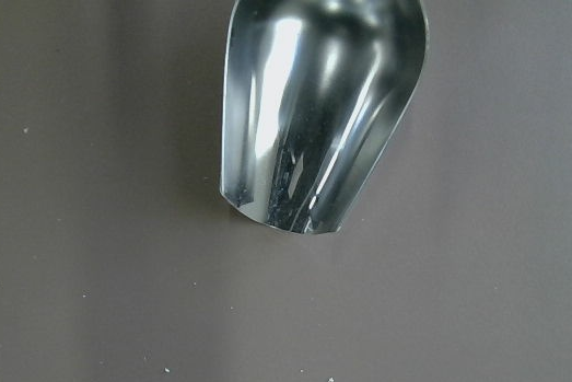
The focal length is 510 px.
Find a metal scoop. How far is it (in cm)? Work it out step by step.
Position in the image: (324, 71)
Edges: (223, 111), (399, 118)
Size in the image = √((399 − 223)² + (118 − 111)²) = 176 px
Physical size ≈ 9.1 cm
Depth = focal length × physical size / size in the image = 510 × 9.1 / 176 = 26.4 cm
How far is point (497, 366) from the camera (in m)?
0.31
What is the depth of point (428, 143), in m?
0.29
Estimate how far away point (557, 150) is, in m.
0.29
